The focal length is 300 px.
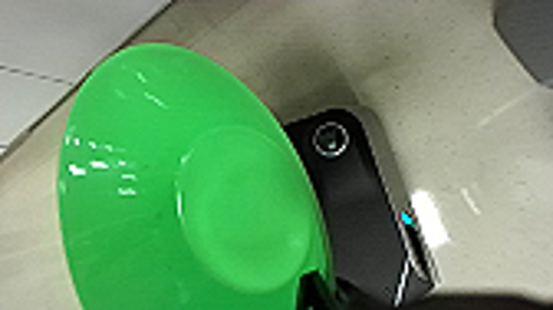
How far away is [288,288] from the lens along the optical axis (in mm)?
175

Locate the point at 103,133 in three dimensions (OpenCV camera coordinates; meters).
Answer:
(-0.111, -0.014, 0.192)

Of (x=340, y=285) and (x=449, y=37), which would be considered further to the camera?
(x=449, y=37)

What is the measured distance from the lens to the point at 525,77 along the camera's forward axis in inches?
24.74

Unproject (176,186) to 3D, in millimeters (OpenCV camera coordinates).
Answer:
(-69, 22, 205)

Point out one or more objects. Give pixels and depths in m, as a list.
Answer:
- bright green bowl (189,189): 0.203 m

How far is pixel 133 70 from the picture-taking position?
18.9 cm

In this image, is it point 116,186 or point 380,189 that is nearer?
point 116,186

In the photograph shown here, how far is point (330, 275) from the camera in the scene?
14.2 cm

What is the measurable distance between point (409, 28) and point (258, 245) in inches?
28.09

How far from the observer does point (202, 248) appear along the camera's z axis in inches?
7.76

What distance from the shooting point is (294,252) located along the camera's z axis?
0.588 feet

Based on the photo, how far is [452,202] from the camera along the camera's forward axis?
2.224ft

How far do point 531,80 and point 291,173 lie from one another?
2.354 ft

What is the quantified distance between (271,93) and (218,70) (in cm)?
67.3

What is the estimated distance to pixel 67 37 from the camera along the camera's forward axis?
0.812 metres

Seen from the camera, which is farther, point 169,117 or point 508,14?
point 508,14

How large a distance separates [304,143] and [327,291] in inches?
15.40
